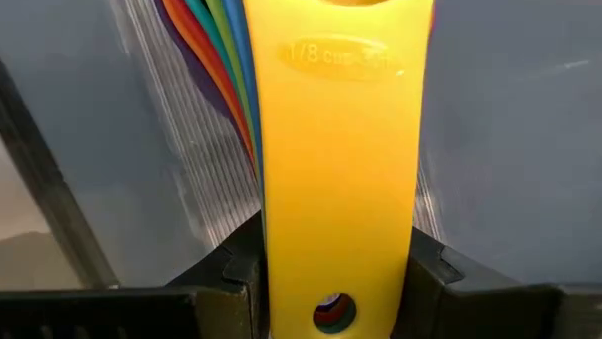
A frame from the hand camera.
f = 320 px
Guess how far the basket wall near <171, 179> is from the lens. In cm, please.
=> Looks like 18 cm.
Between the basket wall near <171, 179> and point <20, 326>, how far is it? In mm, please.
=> Somewhere around 154 mm.
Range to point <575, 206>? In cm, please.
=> About 17 cm.
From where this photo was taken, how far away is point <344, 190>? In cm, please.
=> Point <344, 190> sits about 7 cm away.
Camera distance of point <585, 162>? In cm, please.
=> Roughly 17 cm from the viewpoint.
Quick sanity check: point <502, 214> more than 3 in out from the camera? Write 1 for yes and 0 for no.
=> 1
